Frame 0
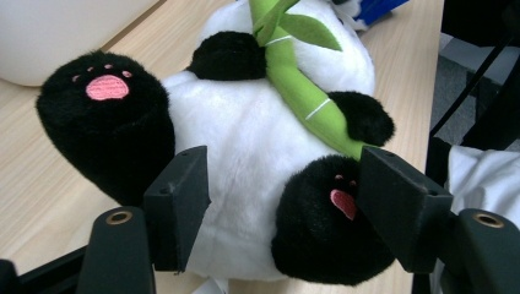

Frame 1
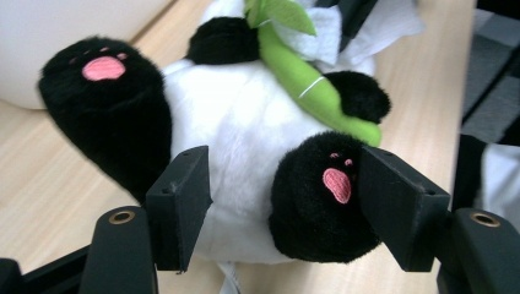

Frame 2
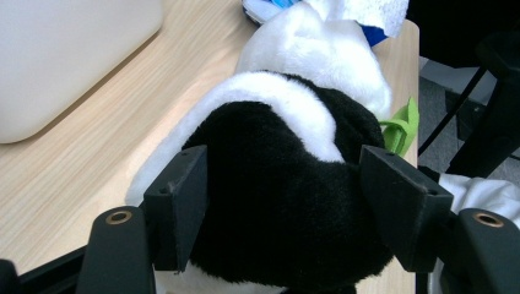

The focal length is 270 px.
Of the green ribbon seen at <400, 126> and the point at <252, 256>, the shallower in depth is the point at <252, 256>.
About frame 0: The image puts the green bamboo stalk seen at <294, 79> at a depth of 13.6 centimetres.
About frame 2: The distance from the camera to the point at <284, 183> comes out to 10.9 centimetres.
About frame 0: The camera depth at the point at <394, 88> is 29.6 centimetres.
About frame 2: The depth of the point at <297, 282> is 8.5 centimetres.
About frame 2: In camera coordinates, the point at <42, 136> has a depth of 24.3 centimetres.
